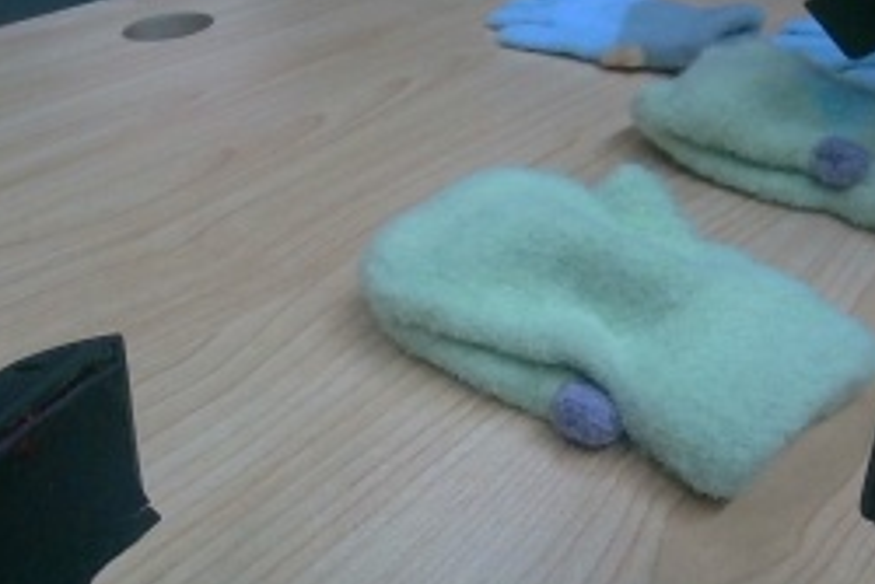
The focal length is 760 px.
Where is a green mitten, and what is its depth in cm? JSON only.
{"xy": [547, 281], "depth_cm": 17.9}
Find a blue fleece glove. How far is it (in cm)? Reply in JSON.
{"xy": [614, 26], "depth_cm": 35.0}
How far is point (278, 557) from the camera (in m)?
0.15
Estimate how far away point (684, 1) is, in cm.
40.7
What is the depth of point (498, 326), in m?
0.17
